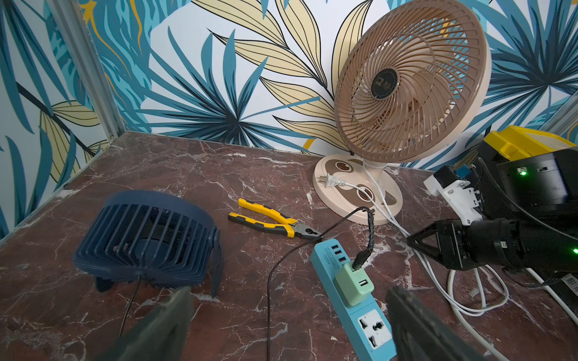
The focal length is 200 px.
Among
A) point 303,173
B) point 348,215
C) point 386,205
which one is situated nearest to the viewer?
point 348,215

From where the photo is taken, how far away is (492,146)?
0.507m

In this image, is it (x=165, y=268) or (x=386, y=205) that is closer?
(x=165, y=268)

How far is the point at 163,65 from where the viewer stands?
46.2 cm

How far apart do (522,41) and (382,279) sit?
1.989 feet

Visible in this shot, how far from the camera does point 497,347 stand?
0.302m

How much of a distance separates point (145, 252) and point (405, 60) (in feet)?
1.403

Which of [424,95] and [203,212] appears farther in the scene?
[424,95]

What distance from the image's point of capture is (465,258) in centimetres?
28.8

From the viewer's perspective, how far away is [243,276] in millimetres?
313

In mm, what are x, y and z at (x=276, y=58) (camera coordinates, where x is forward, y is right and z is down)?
(464, -27, -261)

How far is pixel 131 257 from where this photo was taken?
0.627 ft

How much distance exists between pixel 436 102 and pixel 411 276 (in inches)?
10.86

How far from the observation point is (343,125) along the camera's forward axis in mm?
413

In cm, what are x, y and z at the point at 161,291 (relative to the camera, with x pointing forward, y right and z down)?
(27.9, -17.5, 14.6)

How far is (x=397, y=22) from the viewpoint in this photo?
333 mm

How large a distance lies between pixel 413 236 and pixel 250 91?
46.7 centimetres

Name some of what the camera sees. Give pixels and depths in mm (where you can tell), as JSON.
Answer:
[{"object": "green adapter", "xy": [353, 282], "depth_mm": 256}, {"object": "black cable", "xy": [269, 281]}, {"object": "small navy fan", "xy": [147, 243], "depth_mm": 192}]
